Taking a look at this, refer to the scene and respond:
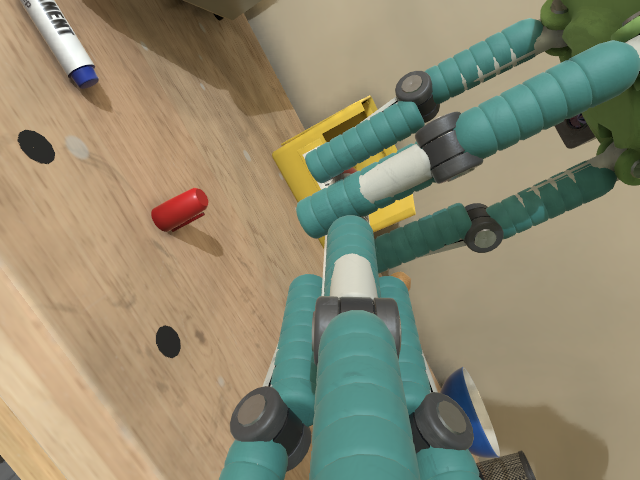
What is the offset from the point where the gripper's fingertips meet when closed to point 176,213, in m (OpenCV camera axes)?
(-0.098, -0.033, 0.139)

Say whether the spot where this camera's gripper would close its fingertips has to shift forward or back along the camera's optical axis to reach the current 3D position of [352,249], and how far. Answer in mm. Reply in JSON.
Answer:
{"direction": "back", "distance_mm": 19}

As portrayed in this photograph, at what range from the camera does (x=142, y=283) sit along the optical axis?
0.24m

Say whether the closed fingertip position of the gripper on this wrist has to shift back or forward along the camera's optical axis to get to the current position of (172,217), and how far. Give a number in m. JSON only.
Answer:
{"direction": "forward", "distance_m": 0.140}

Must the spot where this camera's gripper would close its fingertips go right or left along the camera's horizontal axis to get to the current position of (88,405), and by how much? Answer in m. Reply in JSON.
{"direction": "left", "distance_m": 0.111}

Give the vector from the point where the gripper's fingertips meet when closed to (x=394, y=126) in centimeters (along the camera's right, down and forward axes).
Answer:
(1.9, -5.9, 3.3)

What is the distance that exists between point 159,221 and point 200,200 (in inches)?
1.19

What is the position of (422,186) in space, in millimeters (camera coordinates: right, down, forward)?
(30, -16, 128)

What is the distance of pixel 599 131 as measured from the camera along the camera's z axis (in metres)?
0.15

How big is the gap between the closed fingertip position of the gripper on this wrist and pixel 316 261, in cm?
38.7

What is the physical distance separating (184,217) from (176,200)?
1.2 cm

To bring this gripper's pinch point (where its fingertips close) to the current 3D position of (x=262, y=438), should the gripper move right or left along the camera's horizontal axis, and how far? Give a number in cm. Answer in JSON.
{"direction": "left", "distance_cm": 2.1}

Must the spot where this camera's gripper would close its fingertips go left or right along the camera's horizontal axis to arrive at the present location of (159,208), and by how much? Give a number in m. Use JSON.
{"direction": "left", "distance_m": 0.110}

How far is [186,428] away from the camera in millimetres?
226

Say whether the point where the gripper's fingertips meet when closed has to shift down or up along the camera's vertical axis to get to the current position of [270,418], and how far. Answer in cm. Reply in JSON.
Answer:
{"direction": "down", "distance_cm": 2.3}

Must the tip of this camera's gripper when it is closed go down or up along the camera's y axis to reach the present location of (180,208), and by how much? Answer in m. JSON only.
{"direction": "up", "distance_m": 0.036}

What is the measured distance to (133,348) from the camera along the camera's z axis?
0.22m

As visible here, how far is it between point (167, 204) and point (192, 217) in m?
0.02

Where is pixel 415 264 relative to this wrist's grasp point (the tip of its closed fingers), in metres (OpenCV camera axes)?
(0.170, 0.029, 0.679)

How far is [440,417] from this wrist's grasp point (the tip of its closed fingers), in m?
0.04
